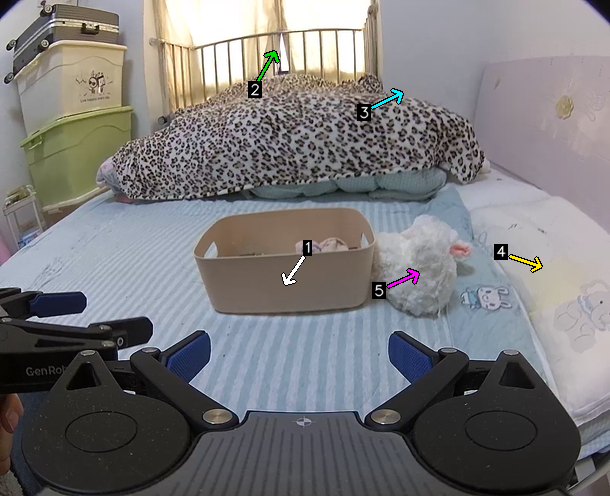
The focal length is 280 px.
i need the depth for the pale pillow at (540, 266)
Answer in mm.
421 millimeters

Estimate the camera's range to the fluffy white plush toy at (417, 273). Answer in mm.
425 millimeters

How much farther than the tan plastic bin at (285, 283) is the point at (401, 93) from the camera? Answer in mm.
841 millimeters

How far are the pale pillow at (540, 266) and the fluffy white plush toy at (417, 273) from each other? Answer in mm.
292 millimeters

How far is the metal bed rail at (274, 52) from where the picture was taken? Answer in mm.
1734 millimeters

